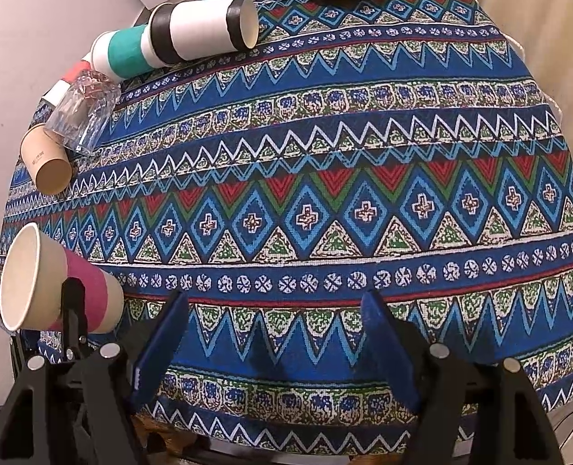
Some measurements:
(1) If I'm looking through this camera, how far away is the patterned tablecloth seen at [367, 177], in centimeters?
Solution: 17.3cm.
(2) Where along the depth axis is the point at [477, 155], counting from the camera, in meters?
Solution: 0.155m.
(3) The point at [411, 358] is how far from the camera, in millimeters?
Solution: 75mm.
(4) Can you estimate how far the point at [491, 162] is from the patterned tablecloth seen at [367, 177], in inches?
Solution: 3.7in.
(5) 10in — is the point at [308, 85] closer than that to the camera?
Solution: Yes.
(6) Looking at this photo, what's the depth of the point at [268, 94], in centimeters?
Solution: 20.7cm.
